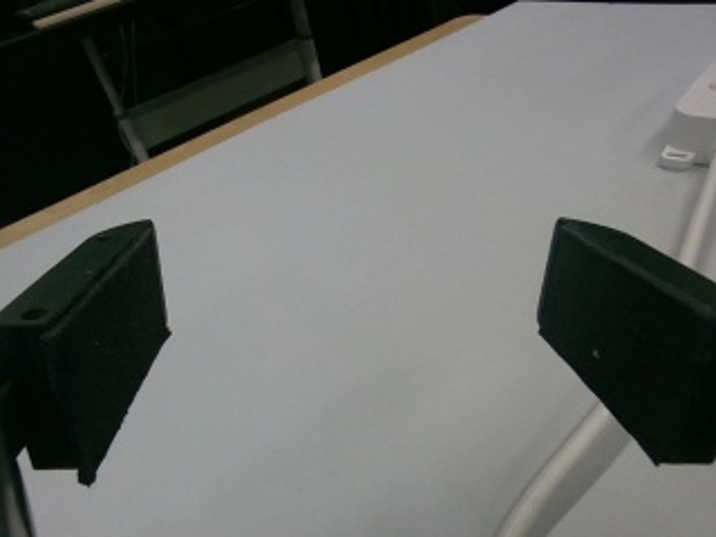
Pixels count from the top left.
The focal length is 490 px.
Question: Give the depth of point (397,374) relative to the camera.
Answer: 9.1 inches.

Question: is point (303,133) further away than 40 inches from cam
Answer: Nope.

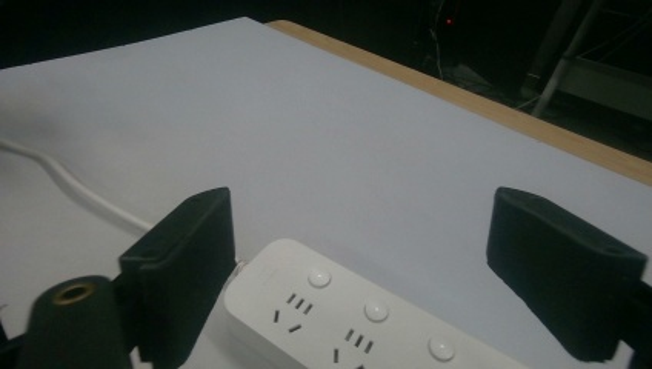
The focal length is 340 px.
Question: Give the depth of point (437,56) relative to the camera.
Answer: 78.4 inches.

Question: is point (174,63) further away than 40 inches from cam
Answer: Nope.

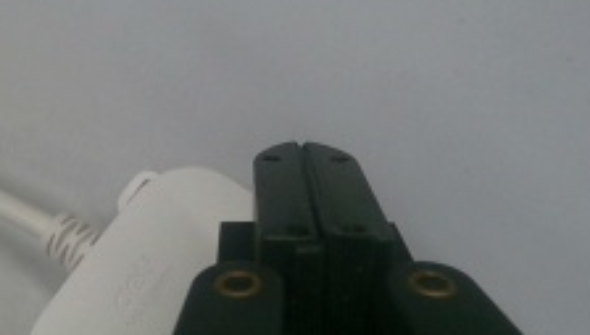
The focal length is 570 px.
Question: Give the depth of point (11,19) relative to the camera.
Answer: 7.5 inches.

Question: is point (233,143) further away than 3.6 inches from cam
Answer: Yep.

